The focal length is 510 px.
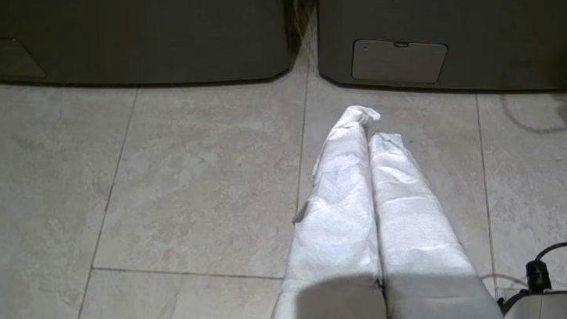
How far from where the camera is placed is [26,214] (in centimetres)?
101.3

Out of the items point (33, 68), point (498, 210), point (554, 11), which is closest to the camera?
point (554, 11)

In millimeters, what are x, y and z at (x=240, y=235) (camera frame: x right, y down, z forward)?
(-77, 142, 946)

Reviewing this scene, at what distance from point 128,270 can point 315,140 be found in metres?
0.43

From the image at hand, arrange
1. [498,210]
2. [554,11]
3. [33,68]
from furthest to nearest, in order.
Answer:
[33,68]
[498,210]
[554,11]

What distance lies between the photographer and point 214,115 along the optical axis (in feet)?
3.52

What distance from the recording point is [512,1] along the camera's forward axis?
0.80m

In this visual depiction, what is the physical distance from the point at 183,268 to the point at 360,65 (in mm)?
505

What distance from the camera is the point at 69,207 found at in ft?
3.31

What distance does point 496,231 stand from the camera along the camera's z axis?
0.90 meters

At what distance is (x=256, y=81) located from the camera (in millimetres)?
1101

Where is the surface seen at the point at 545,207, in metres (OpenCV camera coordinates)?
(0.486, 0.089, 0.909)

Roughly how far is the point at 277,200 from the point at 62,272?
410 mm

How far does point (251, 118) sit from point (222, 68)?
0.377ft

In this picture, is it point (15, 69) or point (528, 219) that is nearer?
point (528, 219)

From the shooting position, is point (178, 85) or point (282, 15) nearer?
point (282, 15)

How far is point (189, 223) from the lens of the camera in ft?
3.18

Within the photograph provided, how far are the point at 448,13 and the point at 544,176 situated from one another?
14.54 inches

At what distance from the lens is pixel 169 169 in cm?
102.6

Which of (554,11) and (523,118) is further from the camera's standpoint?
(523,118)

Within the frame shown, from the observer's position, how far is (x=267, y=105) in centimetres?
107.3

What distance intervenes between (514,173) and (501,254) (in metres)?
0.17

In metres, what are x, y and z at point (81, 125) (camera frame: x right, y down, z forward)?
(-0.417, -0.068, 1.093)
